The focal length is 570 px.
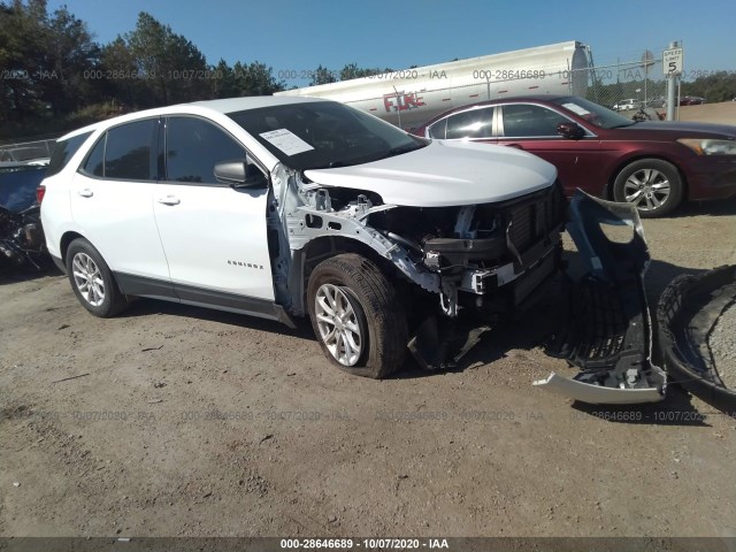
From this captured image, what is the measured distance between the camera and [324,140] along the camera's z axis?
4359 mm

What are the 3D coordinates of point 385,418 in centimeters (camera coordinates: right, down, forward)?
(11, 84, 337)

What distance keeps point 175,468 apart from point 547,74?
15165 mm

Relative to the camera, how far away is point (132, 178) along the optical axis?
4.88 meters

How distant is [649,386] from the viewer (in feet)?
9.61

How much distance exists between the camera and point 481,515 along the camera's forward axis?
254cm

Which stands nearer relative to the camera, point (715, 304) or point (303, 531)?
point (303, 531)

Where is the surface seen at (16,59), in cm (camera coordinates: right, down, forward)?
(-2808, -1732, 4541)

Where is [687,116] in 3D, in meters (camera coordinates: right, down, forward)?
(13.52, -6.75, 24.06)

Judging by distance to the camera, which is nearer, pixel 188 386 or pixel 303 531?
pixel 303 531

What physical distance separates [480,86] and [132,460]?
635 inches

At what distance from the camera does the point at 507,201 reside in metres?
3.48

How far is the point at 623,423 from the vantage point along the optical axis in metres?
3.05

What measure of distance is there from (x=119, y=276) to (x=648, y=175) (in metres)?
6.17

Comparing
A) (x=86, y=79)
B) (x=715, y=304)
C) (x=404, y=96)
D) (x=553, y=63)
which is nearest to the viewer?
(x=715, y=304)

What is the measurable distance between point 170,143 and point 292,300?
171 centimetres

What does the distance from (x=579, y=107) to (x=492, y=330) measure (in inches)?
191

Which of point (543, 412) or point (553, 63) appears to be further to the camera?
point (553, 63)

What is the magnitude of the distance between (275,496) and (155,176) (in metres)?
2.95

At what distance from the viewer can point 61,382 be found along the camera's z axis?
4.46 metres

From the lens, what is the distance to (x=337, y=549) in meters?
2.46

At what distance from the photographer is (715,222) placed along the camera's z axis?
664 cm

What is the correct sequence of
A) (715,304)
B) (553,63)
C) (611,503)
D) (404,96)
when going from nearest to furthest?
(611,503) → (715,304) → (553,63) → (404,96)
